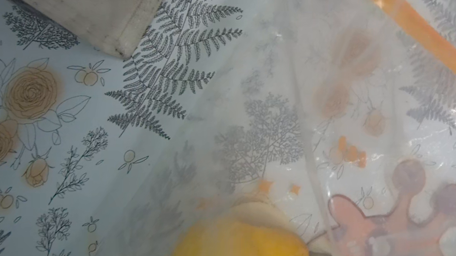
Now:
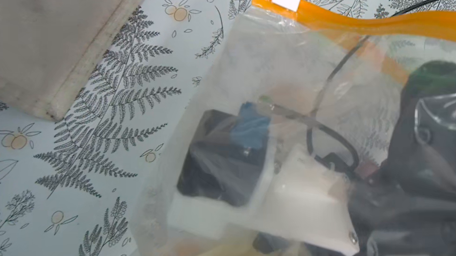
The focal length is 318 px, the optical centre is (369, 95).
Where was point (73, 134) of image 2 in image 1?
[141, 74]
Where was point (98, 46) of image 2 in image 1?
out of view
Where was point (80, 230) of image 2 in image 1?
[151, 170]
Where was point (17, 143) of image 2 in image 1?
[89, 79]
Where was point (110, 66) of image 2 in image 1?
[175, 4]
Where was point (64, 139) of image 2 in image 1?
[133, 78]
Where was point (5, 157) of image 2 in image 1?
[79, 93]
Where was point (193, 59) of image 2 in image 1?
out of view
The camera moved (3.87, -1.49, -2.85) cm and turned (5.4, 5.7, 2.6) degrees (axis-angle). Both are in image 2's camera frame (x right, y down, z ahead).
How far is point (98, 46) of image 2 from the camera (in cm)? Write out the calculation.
Same point in image 1: out of view, so can't triangulate
Estimated depth ≈ 27.5 cm
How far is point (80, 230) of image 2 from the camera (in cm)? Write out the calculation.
Same point in image 1: (151, 170)
Lens distortion: small, but non-square pixels can throw off triangulation
Estimated depth ≈ 24.7 cm
